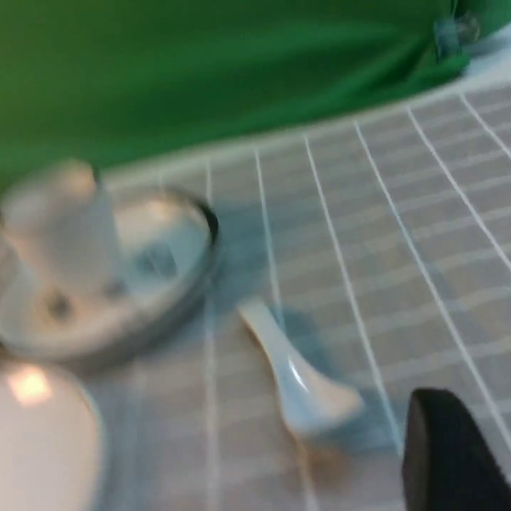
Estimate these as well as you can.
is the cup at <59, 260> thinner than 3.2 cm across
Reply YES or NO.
NO.
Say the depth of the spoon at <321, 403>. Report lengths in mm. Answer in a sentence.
In this image, the depth of the spoon at <321, 403> is roughly 340 mm.
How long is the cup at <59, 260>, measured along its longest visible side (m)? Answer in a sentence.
The physical length of the cup at <59, 260> comes to roughly 0.102 m.
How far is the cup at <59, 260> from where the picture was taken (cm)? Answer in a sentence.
From the viewpoint of this photo, the cup at <59, 260> is 44.8 cm away.
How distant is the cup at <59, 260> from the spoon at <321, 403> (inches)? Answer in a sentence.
The spoon at <321, 403> and the cup at <59, 260> are 8.5 in apart.
